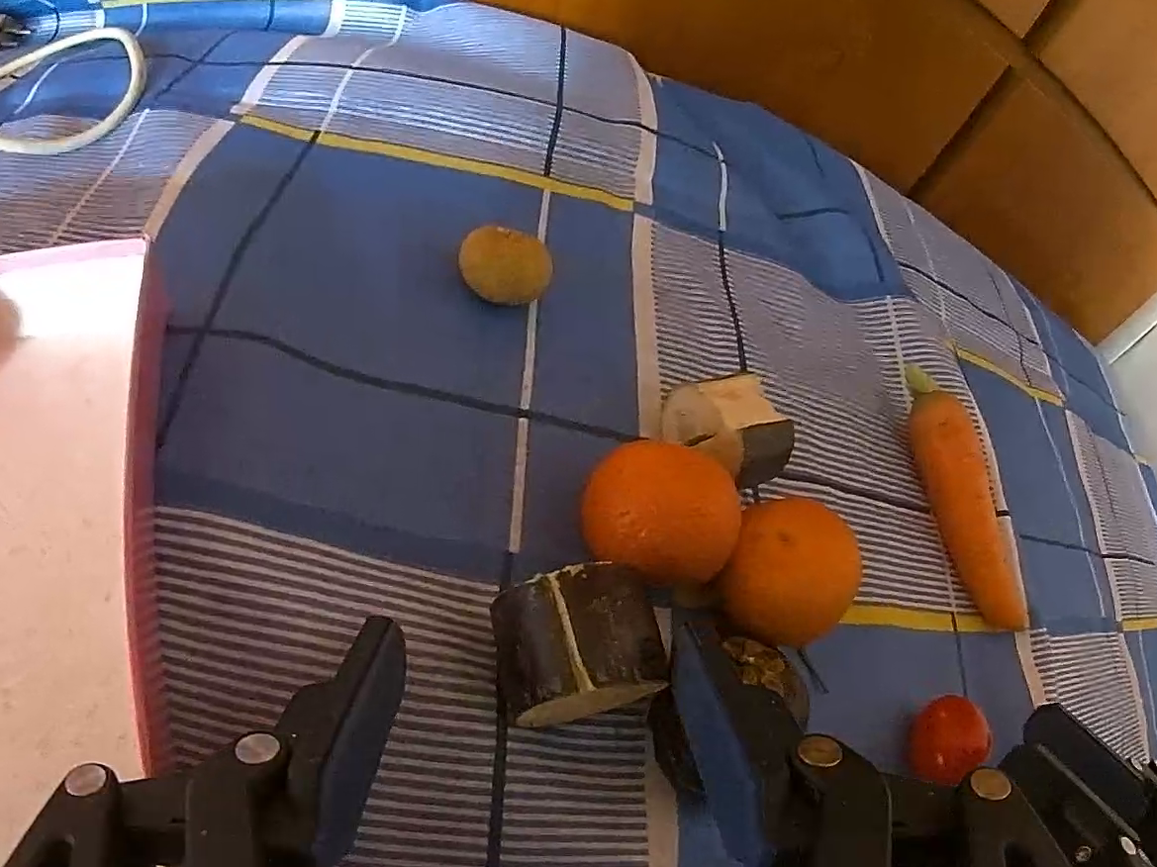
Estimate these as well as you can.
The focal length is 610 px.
Input: Looking at the picture, what's the actual width of the round brown rough fruit @ (504, 264)? I need it in centimetres. A rough figure will do.
Output: ~3 cm
Input: Would you say the round brown rough fruit @ (504, 264) or the blue checked bedsheet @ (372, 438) is farther from the camera?
Output: the round brown rough fruit
